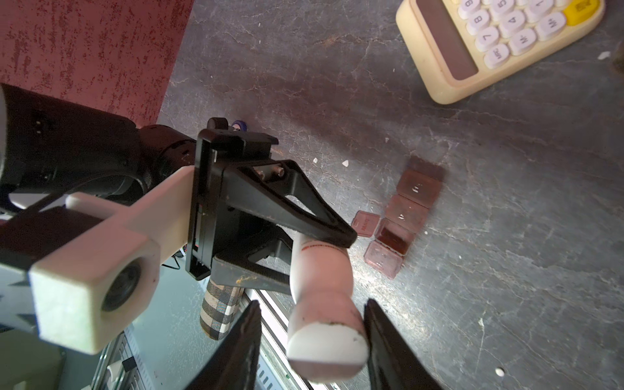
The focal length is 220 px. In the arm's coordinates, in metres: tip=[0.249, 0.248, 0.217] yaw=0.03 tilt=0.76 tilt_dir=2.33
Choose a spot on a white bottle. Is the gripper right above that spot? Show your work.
White bottle: pixel (328, 344)
Where the gripper would land: (306, 314)
Gap right in the image ~ 0.015 m
Gap up in the image ~ -0.003 m
Image right, in the arm's axes = (cos(yaw), sin(yaw)) = (cos(0.03), sin(0.03)) = (1.000, 0.030)
Image up, in the arm's axes = (-sin(yaw), cos(yaw)) = (-0.030, 1.000)
Move = gap right * image right + gap up * image up = 0.015 * (1.000, 0.030) + (-0.003) * (-0.030, 1.000) = (0.015, -0.003) m
Target = tip + move = (0.249, 0.248) + (0.015, -0.003) = (0.264, 0.245) m
Length of the move = sqrt(0.015**2 + (-0.003)**2) = 0.015 m
Lined up (within 0.02 m)? 0.015 < 0.02, so yes
